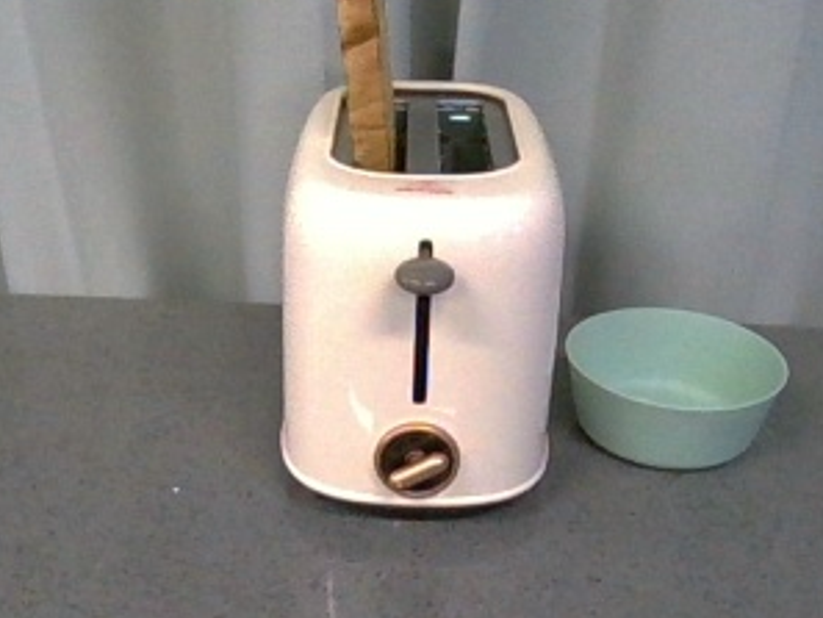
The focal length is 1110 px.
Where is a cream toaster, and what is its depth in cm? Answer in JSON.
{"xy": [419, 272], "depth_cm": 44.9}
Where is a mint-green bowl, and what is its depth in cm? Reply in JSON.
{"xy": [649, 364], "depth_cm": 66.7}
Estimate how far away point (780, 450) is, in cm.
61.6
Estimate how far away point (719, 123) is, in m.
0.676
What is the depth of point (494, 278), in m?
0.473
